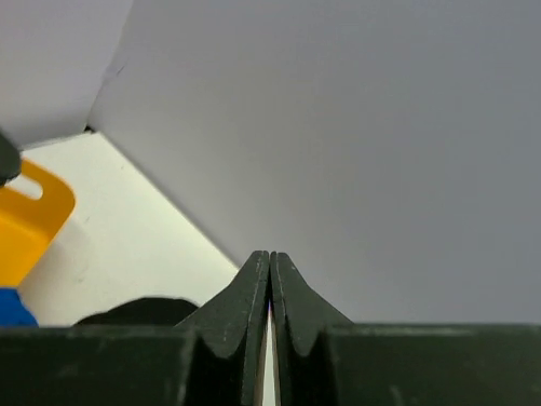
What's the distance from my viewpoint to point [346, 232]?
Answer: approximately 29.7 in
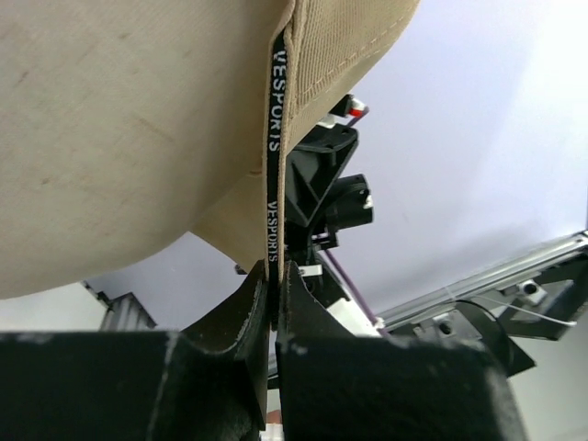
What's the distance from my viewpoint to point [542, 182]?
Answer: approximately 28.1 in
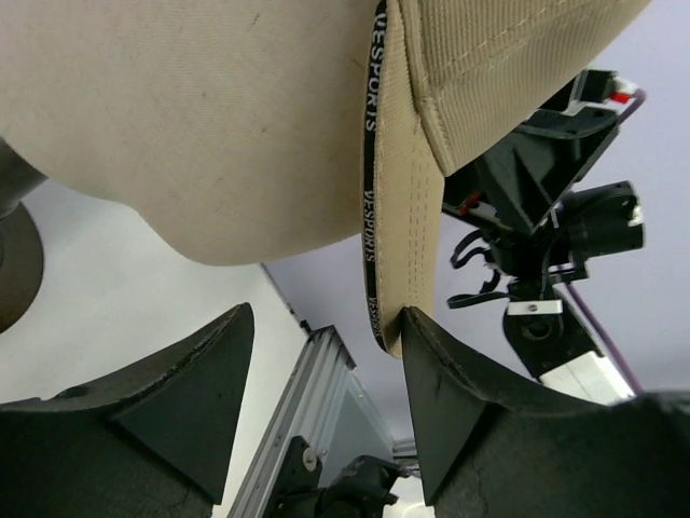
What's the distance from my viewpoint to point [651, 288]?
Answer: approximately 23.0 in
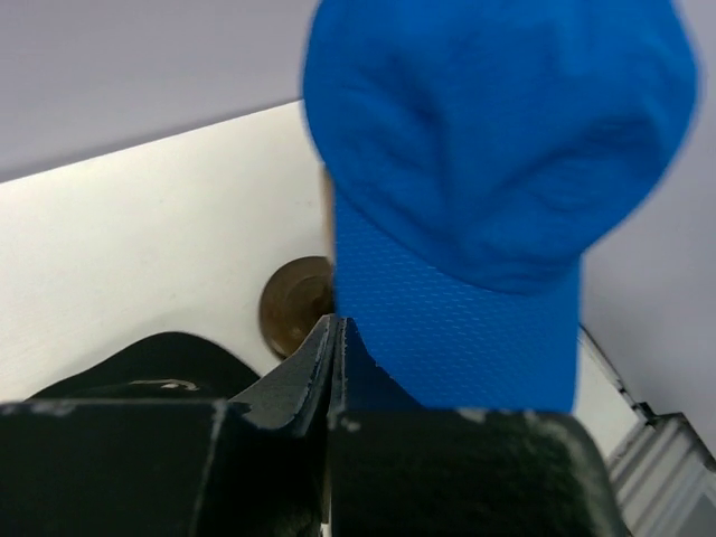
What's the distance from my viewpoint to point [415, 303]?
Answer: approximately 8.5 in
